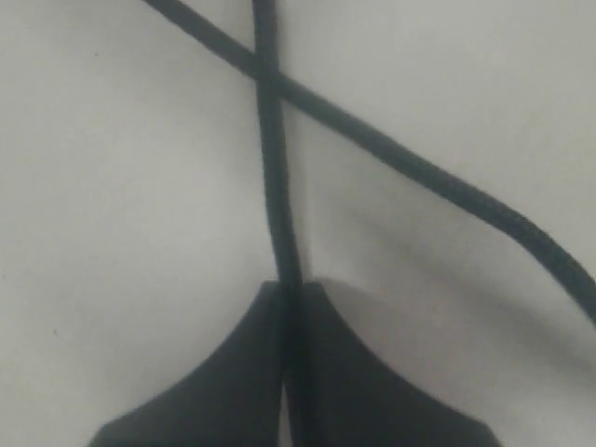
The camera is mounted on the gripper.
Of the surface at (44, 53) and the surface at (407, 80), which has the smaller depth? surface at (407, 80)
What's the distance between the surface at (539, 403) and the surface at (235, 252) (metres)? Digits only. 0.086
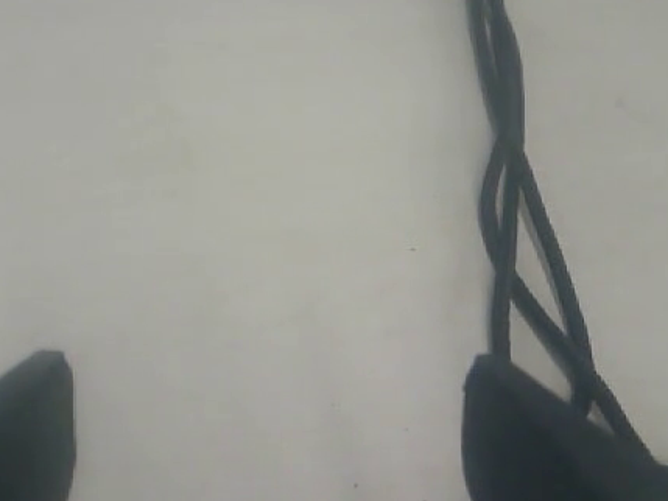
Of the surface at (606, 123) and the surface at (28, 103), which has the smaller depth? surface at (28, 103)
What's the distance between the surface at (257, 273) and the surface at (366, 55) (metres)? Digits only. 0.145
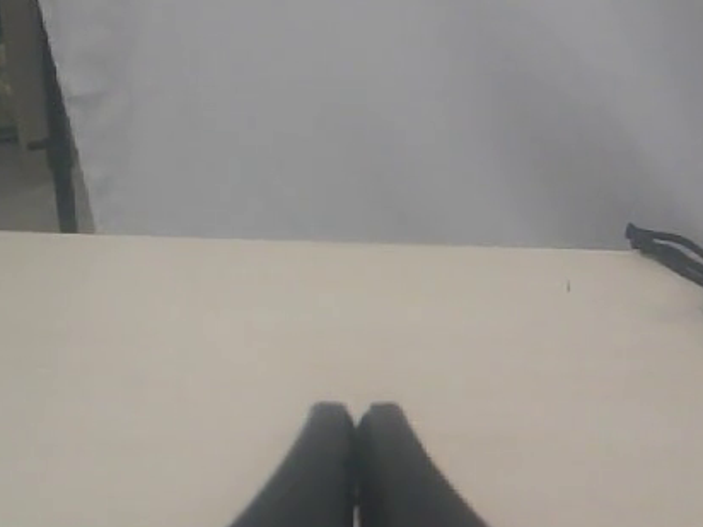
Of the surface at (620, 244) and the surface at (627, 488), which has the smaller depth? surface at (627, 488)
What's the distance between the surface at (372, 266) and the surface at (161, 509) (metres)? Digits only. 0.270
